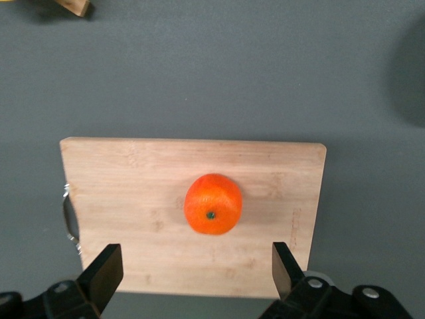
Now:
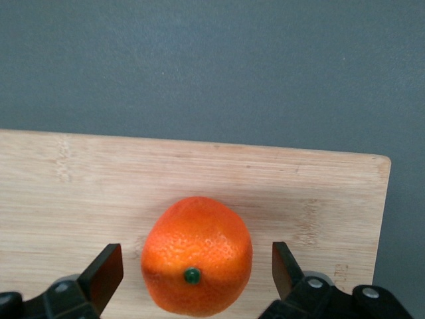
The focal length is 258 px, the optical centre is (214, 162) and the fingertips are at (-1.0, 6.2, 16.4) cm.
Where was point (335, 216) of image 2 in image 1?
[292, 181]
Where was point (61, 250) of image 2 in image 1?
[134, 205]
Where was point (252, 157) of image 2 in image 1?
[242, 149]
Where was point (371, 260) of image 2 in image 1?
[314, 206]
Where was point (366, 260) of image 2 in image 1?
[311, 205]
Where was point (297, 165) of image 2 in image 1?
[269, 153]
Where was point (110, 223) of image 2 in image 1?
[161, 189]
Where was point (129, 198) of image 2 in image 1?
[171, 175]
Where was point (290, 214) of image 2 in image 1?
[265, 181]
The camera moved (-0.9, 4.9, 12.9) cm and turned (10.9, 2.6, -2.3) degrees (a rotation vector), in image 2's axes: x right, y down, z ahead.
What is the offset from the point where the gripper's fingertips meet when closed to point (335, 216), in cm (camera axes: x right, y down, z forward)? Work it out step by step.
In image 1: (292, 181)
Lens distortion: small
Without the rotation = (292, 181) rotated by (-10.9, -2.6, 2.3) degrees = (280, 234)
Disparity in x = 280 − 335 = -55 px
Pixels from centre = 280 − 214 = 66 px
Depth = (focal length × move right − pixels from centre × move ahead) ÷ disparity = (258 × (-0.9) − 66 × 12.9) ÷ (-55) = (-232.2 − 851.4) ÷ (-55) = -1083.6 ÷ (-55) = 19.7 cm
Right of the camera = (x − centre x) × depth ÷ focal length = (335 − 214) × 19.7 ÷ 258 = 9.2 cm
Down from the camera = (y − centre y) × depth ÷ focal length = (216 − 162) × 19.7 ÷ 258 = 4.1 cm
From the fingertips = (right, down, depth) − fingertips = (9.2, 4.1, 19.7) − (-1.0, 6.2, 16.4) = (10.2, -2.1, 3.3) cm
Between the fingers? no
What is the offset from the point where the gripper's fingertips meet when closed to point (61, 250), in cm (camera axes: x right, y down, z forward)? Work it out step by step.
In image 1: (134, 205)
Lens distortion: small
Without the rotation = (134, 205) rotated by (-10.9, -2.6, 2.3) degrees = (114, 255)
Disparity in x = 114 − 61 = 53 px
Pixels from centre = 114 − 214 = -100 px
Depth = (focal length × move right − pixels from centre × move ahead) ÷ disparity = (258 × (-0.9) − (-100) × 12.9) ÷ 53 = (-232.2 − (-1290)) ÷ 53 = 1057.8 ÷ 53 = 20.0 cm
Right of the camera ≈ -12.0 cm
Down from the camera ≈ 6.9 cm
From the fingertips = (right, down, depth) − fingertips = (-12.0, 6.9, 20.0) − (-1.0, 6.2, 16.4) = (-11.0, 0.7, 3.6) cm
Between the fingers? no
